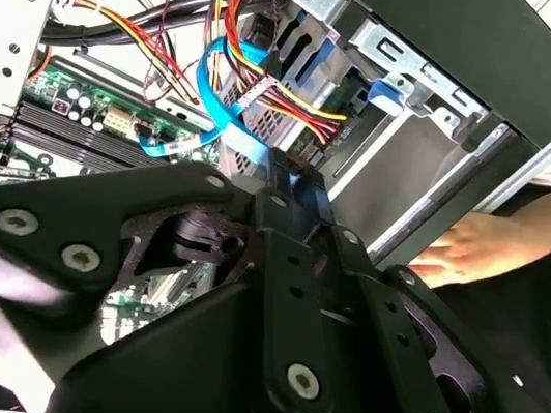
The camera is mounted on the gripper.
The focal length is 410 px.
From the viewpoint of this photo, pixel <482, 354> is 0.101 meters away.
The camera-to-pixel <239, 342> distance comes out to 0.076 meters.
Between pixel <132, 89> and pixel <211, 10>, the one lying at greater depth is pixel <132, 89>.
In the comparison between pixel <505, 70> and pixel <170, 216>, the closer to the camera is pixel <170, 216>.
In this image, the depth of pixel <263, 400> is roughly 0.061 meters.
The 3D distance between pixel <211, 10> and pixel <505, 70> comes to 0.152 meters.
